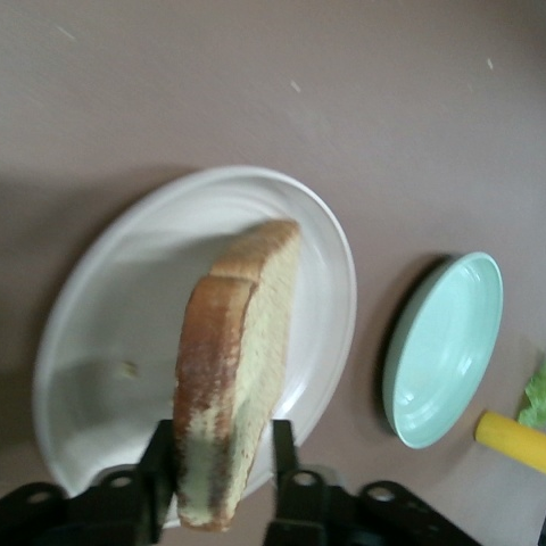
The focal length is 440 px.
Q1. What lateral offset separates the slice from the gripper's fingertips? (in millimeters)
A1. 5 mm right

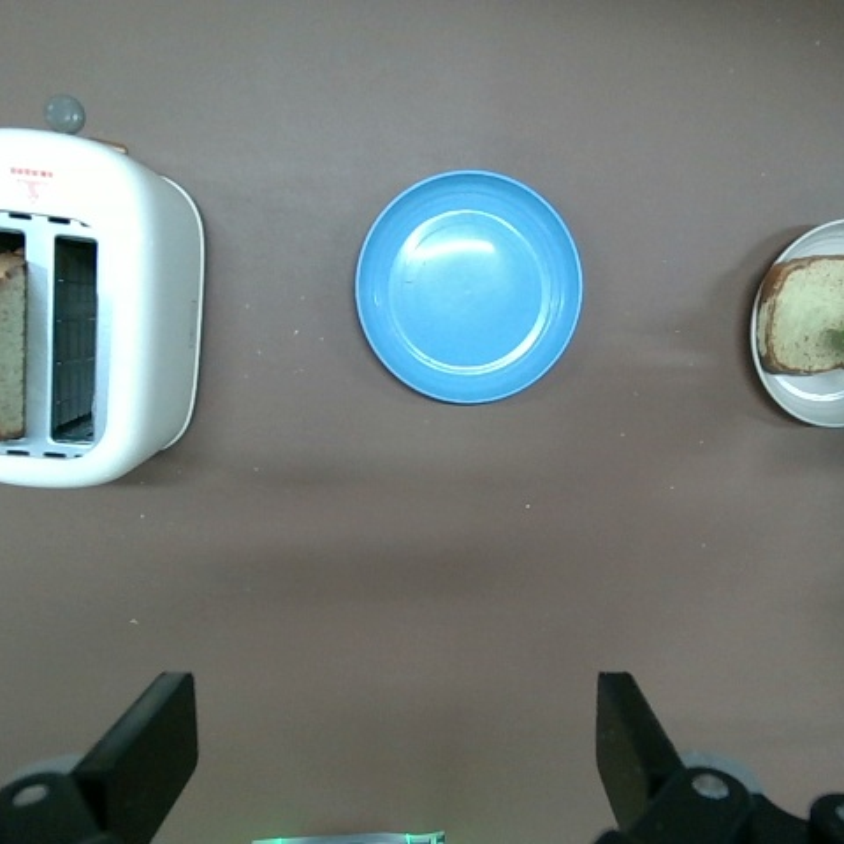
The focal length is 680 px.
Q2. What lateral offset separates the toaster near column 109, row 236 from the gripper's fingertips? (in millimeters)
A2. 195 mm left

